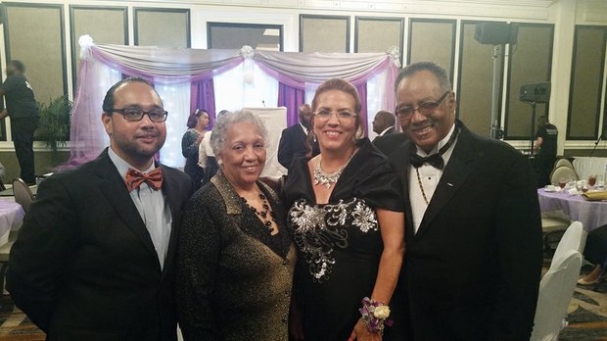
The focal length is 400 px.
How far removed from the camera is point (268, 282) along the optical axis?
148 cm

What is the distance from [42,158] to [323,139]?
23.4ft

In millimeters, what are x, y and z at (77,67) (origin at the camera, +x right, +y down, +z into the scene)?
(-3966, -1815, 7117)

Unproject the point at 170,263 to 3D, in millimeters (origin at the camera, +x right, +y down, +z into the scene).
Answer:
(-464, 324, 1418)

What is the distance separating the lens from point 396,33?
7.84m

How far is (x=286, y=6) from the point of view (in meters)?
7.50

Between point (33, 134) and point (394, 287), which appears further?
point (33, 134)

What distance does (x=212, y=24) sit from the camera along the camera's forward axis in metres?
7.41

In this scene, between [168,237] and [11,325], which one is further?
[11,325]

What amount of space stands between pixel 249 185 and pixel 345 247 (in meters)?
0.44

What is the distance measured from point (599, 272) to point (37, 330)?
492 cm

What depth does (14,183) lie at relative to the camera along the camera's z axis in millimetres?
3416

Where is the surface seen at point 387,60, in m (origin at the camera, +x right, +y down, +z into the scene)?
(1.52, -2.00, 7.34)

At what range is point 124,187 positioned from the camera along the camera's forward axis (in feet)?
4.59

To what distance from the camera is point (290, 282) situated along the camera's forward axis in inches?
60.8

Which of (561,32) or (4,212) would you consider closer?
(4,212)

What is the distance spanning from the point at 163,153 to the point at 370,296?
601 cm

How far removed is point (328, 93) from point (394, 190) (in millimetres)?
454

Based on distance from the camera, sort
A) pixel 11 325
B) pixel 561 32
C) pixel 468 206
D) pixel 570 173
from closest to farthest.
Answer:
pixel 468 206 → pixel 11 325 → pixel 570 173 → pixel 561 32

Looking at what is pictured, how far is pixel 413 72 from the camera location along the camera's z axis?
1.46m

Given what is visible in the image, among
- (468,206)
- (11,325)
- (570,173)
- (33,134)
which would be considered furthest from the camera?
(33,134)

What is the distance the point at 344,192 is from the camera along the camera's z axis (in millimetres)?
1549

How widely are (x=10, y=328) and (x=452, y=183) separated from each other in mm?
3395
